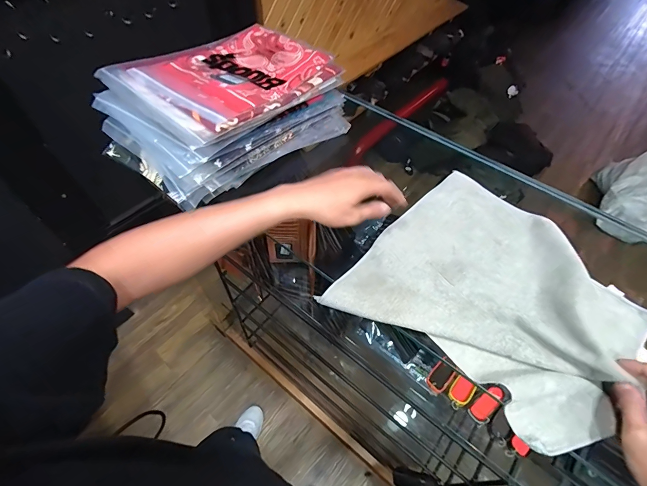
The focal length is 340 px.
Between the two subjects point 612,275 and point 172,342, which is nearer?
point 172,342

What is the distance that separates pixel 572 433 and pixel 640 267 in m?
2.241

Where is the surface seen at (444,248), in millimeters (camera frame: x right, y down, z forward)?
(181, 8, 513)

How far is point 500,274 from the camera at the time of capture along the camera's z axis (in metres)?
0.491

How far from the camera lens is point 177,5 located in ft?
3.919

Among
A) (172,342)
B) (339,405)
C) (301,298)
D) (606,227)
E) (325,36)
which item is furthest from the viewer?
(606,227)

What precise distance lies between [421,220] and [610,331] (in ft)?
0.913

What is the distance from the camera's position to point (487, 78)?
2.280 meters

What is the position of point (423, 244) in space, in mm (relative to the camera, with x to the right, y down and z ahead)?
(150, 3, 513)

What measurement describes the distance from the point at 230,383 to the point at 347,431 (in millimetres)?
540

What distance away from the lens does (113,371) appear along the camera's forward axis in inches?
58.78

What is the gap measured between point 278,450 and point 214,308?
2.213 ft

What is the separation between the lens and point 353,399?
1.373m

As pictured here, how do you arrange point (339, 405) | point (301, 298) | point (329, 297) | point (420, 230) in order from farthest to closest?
point (339, 405), point (301, 298), point (420, 230), point (329, 297)

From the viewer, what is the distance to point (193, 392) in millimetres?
1467

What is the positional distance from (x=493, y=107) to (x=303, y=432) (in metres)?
2.292

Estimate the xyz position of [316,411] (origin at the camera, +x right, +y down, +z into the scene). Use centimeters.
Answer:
(-3.1, 69.4, 140.5)

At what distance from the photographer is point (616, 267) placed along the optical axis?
2055 mm

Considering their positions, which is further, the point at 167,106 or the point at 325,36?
the point at 325,36

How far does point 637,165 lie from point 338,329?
83.78 inches

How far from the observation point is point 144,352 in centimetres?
154.7

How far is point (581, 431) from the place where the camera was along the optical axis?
37.6 cm

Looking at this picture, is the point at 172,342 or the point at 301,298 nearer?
the point at 301,298
